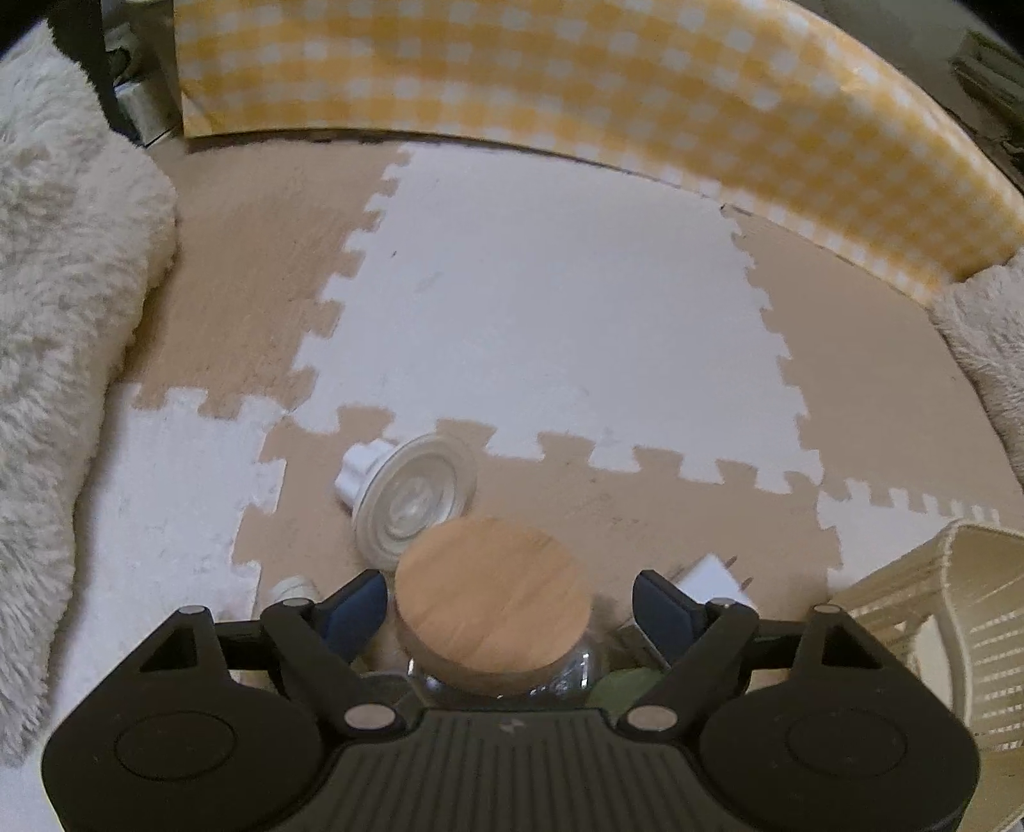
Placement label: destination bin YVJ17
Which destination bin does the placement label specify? Bin YVJ17
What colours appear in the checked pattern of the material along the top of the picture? The checked pattern is yellow and white.
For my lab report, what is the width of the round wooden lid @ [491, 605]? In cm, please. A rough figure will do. 5
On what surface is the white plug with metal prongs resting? It is resting on the interlocking foam mat.
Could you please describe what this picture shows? A dark gripper is positioned over a floor of interlocking foam mats, with a jar with a round wooden lid, a white object with a round clear face, a white plug and a perforated basket nearby, and fluffy fabric and a checked cloth around the edges.
